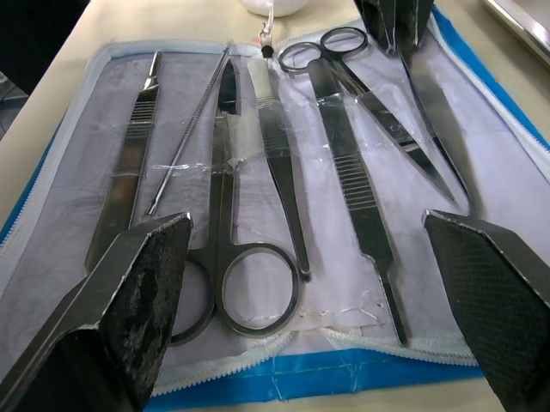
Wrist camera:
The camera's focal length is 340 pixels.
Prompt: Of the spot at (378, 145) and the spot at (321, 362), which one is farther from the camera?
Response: Of the spot at (321, 362) and the spot at (378, 145), the one farther from the camera is the spot at (378, 145).

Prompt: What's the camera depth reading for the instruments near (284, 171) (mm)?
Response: The instruments near (284, 171) is at a depth of 112 millimeters.

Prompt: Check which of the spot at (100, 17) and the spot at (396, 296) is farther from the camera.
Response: Given the spot at (100, 17) and the spot at (396, 296), the farther one from the lens is the spot at (100, 17).

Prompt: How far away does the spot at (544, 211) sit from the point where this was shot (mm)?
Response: Looking through the camera, the spot at (544, 211) is about 91 millimeters away.

